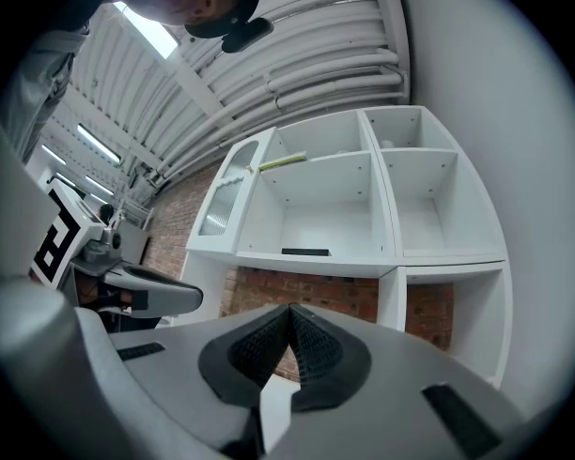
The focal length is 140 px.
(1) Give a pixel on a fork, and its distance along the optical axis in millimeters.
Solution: Not found
